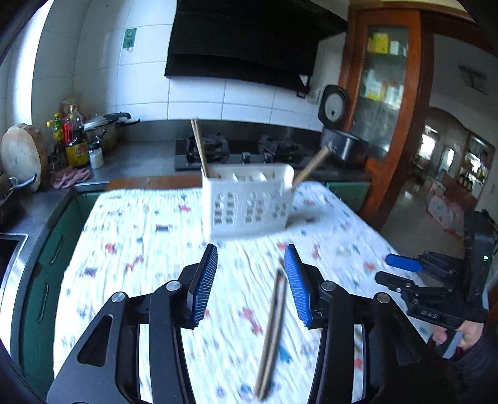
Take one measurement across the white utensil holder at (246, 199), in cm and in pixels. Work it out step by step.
True span ≈ 15.4 cm
Opposite edges: (247, 164), (249, 236)
Apparent span = sqrt((249 - 247)^2 + (236 - 164)^2) = 72 px
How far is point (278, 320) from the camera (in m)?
0.256
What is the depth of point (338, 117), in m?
1.166
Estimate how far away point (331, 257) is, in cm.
39.1
